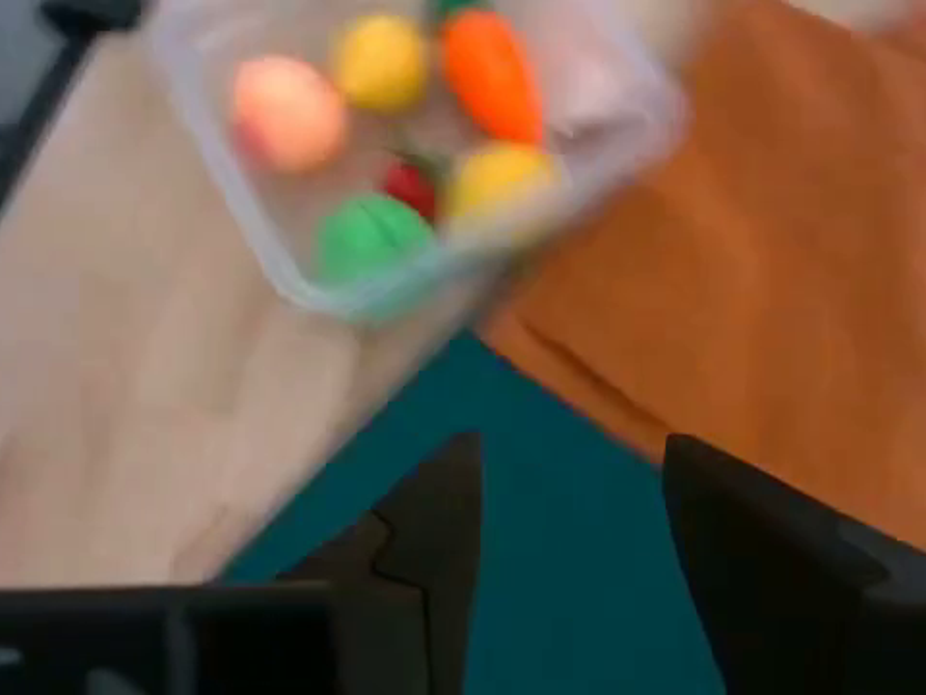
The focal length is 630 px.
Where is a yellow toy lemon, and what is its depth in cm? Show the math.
Position in the image: (381, 58)
Endpoints: (334, 63), (427, 63)
Apparent size = 427 − 334 = 93 px
True size ≈ 4.2 cm
Distance from the camera = focal length × true size ÷ apparent size = 630 × 4.2 ÷ 93 = 28.5 cm
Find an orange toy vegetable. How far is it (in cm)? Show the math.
Position in the image: (487, 74)
Endpoints: (454, 91), (528, 68)
Apparent size = √((528 − 454)² + (91 − 68)²) = 77 px
True size ≈ 3.5 cm
Distance from the camera = focal length × true size ÷ apparent size = 630 × 3.5 ÷ 77 = 28.6 cm
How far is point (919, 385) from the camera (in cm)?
26.3
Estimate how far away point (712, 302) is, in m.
0.27
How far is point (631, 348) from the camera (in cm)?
26.4
